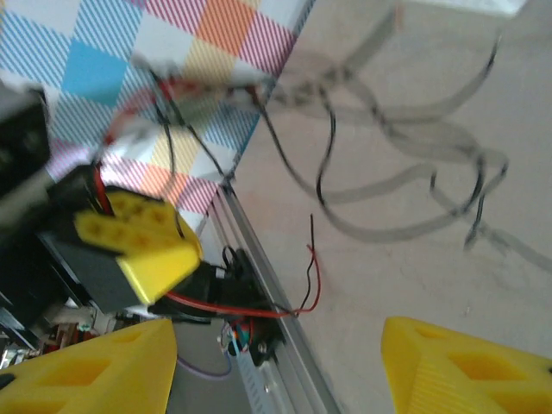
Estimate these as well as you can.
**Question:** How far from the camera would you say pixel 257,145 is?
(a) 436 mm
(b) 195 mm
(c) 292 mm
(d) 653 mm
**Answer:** (d) 653 mm

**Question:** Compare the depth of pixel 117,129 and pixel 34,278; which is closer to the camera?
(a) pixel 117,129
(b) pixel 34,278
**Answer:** (b) pixel 34,278

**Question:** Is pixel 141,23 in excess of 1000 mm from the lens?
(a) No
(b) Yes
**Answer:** (a) No

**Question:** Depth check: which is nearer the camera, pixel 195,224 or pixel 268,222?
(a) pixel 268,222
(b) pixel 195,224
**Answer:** (a) pixel 268,222

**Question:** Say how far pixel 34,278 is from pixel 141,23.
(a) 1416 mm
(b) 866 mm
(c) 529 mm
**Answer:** (c) 529 mm

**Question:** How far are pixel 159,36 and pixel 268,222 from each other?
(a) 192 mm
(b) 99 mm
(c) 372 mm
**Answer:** (c) 372 mm

